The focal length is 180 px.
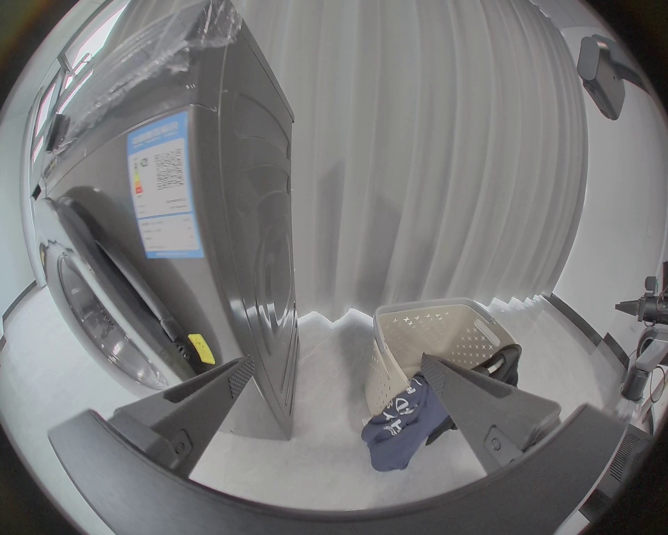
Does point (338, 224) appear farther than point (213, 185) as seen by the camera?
Yes

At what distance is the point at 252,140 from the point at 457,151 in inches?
29.49

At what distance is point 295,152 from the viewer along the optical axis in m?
0.55

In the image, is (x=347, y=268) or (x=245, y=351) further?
(x=347, y=268)

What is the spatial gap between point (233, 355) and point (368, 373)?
0.48m

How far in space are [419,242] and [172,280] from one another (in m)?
0.83

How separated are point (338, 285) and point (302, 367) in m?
0.37

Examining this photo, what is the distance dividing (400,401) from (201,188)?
42.7cm

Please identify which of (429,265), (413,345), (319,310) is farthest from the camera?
(319,310)

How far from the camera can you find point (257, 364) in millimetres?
217

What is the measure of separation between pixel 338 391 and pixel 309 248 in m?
0.57

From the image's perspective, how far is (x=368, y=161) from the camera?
63.2 cm

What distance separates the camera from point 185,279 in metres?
0.13

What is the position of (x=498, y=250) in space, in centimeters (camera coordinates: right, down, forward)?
(97.0, -9.5, 83.6)

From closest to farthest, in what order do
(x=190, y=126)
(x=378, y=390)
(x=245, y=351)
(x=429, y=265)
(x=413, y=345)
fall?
(x=190, y=126)
(x=245, y=351)
(x=378, y=390)
(x=413, y=345)
(x=429, y=265)

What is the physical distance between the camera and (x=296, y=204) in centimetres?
63.7

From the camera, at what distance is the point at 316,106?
0.52m

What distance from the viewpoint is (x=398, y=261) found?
745 millimetres

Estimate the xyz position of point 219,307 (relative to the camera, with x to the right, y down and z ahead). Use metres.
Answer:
(-0.107, 0.038, 0.150)

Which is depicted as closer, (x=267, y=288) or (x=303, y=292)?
(x=267, y=288)

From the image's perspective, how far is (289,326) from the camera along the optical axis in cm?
48.1

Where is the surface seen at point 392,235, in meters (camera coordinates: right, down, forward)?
(0.239, -0.126, 0.707)

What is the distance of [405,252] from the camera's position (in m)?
0.74
